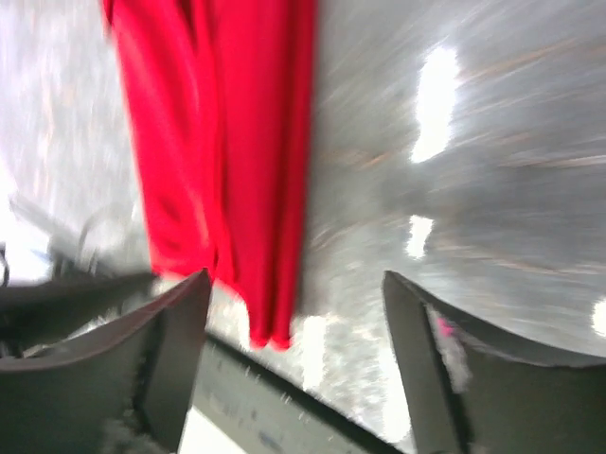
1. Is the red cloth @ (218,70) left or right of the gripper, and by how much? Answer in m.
0.042 m left
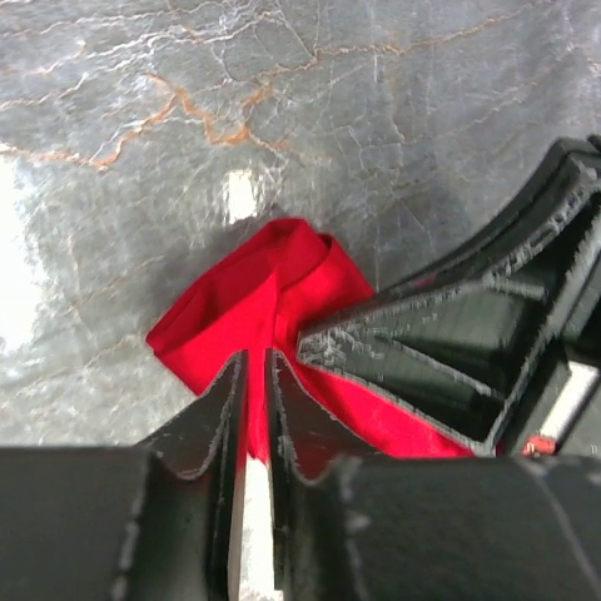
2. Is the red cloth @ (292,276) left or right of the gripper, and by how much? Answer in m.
0.014 m right
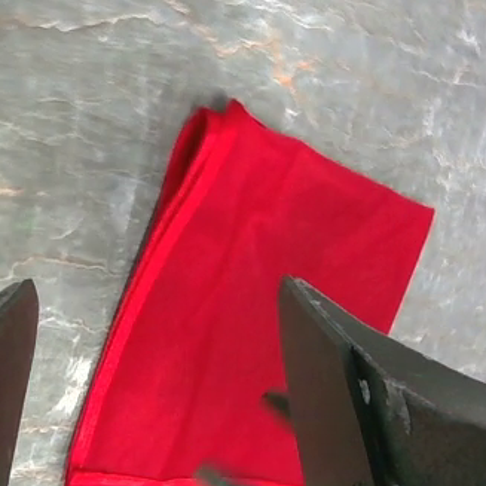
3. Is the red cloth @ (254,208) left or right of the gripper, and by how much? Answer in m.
0.055 m right
